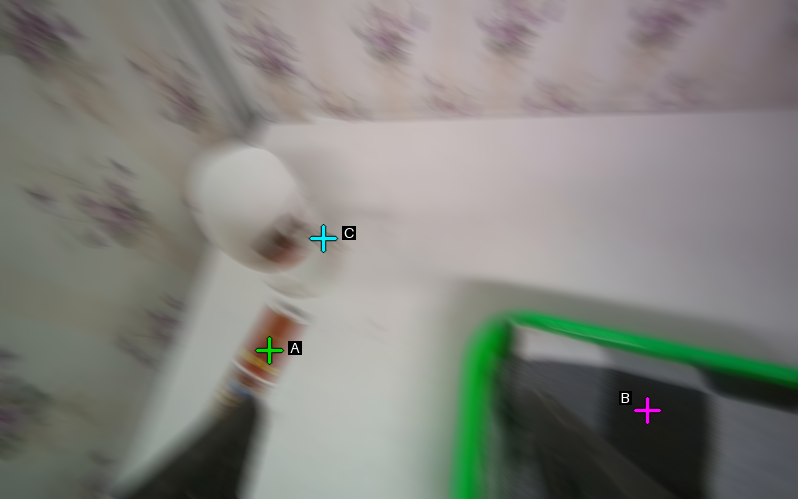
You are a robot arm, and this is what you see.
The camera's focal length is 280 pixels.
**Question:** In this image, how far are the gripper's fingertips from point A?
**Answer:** 34.8 centimeters

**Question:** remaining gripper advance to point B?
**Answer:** 8.2 centimeters

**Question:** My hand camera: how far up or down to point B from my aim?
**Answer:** down by 12.4 centimeters

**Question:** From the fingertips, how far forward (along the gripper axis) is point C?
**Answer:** 27.5 centimeters

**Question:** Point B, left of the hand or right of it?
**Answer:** right

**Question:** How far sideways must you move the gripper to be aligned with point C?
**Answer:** left by 9.7 centimeters

